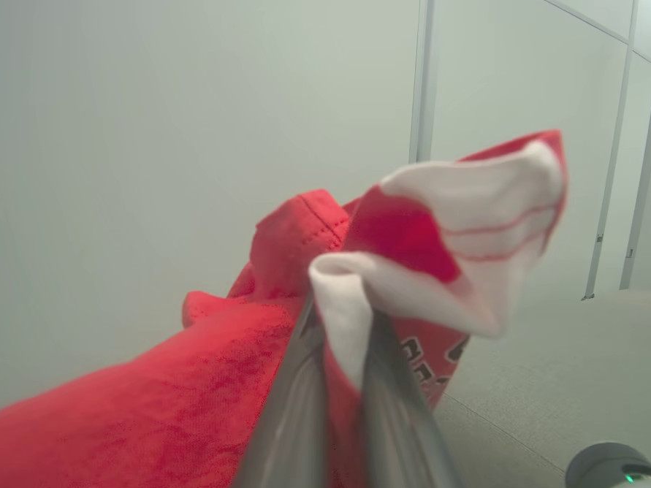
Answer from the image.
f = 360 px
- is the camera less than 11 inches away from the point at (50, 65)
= no
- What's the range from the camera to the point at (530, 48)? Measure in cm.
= 96.8
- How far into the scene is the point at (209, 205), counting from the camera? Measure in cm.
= 64.2
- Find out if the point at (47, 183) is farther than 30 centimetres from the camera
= yes
